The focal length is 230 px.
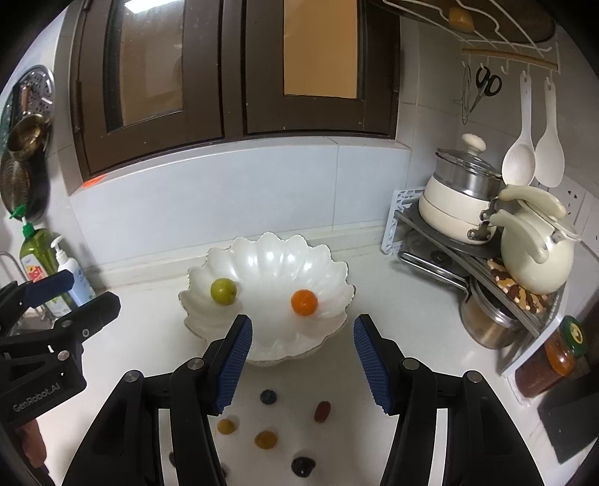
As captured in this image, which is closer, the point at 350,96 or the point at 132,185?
the point at 132,185

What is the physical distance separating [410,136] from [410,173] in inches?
3.61

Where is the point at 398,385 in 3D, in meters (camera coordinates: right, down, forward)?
(0.033, 0.045, 0.066)

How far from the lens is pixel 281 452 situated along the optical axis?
0.691 ft

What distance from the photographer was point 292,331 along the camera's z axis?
0.359 metres

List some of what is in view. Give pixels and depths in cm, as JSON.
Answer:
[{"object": "blue berry", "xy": [268, 396], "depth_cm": 26.5}]

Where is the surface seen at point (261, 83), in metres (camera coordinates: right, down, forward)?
(-0.081, -0.340, 0.352)

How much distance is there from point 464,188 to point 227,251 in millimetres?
457

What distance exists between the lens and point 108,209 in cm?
34.0

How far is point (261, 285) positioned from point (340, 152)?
12.07 inches

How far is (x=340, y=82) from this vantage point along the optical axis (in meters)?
0.395

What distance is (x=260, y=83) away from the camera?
0.350 meters

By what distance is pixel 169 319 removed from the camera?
0.373 meters

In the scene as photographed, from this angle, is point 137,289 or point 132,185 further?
point 137,289

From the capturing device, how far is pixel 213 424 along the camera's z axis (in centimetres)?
23.3

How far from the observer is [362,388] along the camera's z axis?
285 mm

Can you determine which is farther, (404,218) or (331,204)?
(331,204)

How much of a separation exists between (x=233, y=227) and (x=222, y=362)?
16.16 inches
